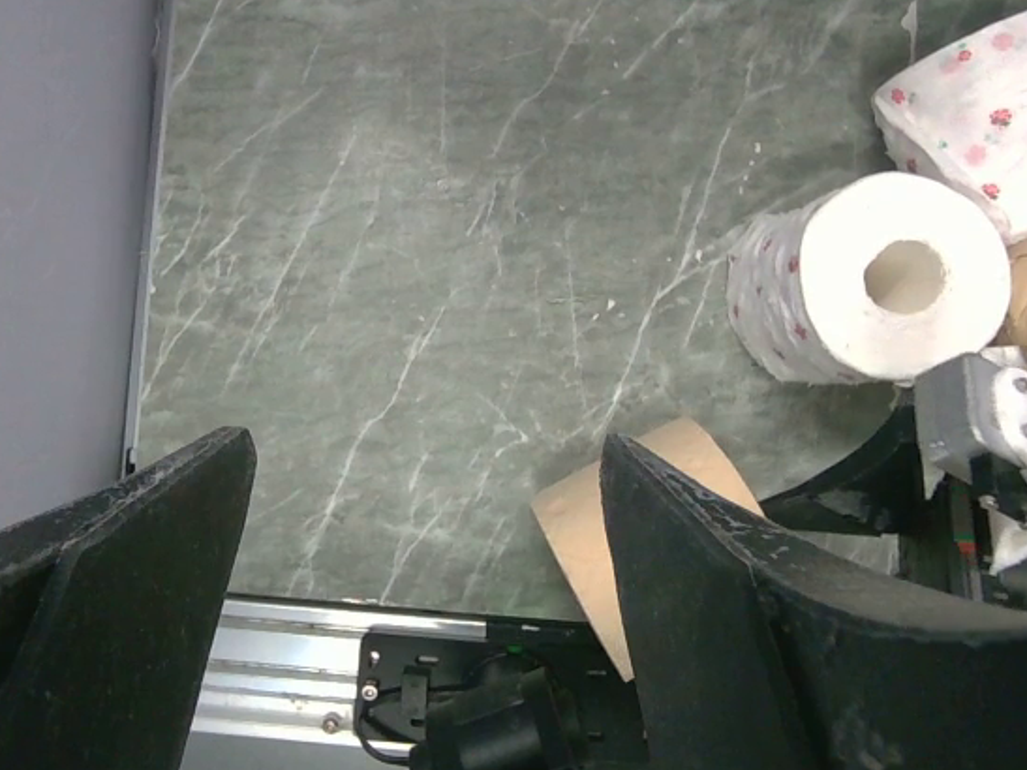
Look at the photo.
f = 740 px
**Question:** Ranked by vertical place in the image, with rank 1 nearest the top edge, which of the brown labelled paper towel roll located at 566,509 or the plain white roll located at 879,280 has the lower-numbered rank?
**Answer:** The plain white roll

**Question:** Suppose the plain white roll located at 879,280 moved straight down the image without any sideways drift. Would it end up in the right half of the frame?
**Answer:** Yes

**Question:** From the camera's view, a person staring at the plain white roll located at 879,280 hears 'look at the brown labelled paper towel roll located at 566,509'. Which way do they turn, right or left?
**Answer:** Left

